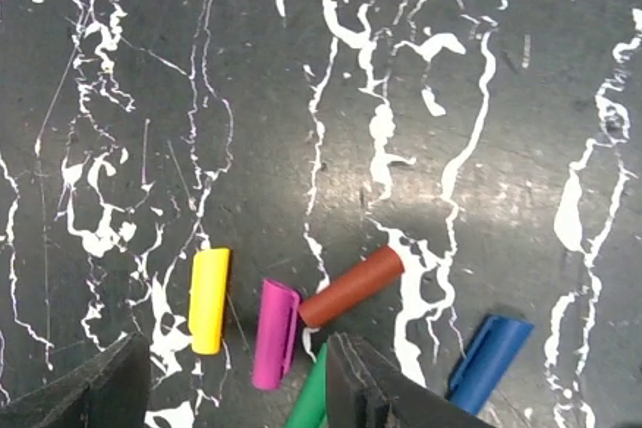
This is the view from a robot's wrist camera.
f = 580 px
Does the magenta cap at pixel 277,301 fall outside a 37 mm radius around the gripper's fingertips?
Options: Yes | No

Yes

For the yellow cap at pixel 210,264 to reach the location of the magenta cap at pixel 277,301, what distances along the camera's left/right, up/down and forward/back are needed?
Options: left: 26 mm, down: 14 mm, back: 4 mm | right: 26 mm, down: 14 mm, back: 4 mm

right: 26 mm, down: 14 mm, back: 4 mm

